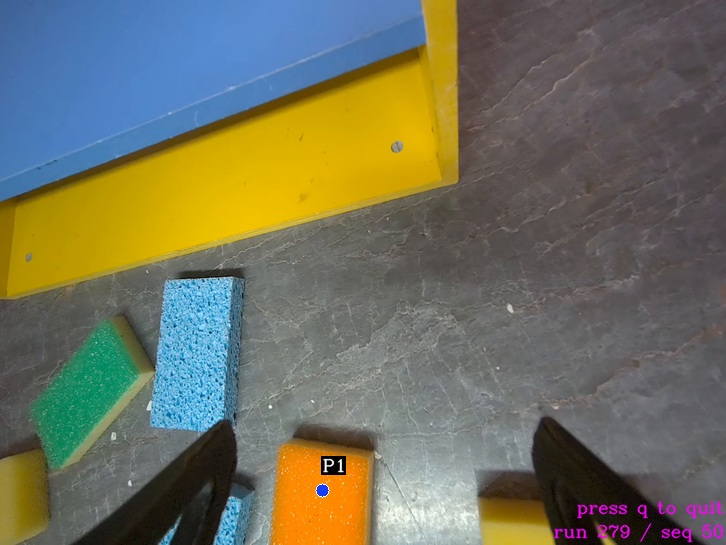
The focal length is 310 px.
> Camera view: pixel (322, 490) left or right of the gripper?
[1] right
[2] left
2
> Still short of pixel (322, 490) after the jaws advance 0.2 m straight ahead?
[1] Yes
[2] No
2
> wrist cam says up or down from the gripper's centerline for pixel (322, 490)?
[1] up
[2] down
2
